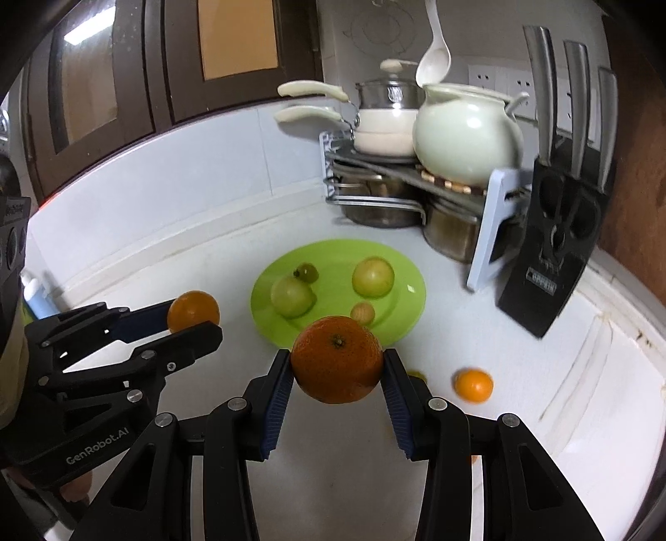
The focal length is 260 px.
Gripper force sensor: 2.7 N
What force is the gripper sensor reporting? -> The gripper force sensor reports 2.7 N.
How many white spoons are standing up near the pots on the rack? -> There is one white spoon.
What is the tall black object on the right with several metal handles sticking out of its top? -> It is a knife block holding knives.
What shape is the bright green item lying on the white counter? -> Round
I need the actual distance from the surface at (249, 176) to the plate at (408, 291), not the on-screen one. Tell me briefly. -> About 39.8 cm.
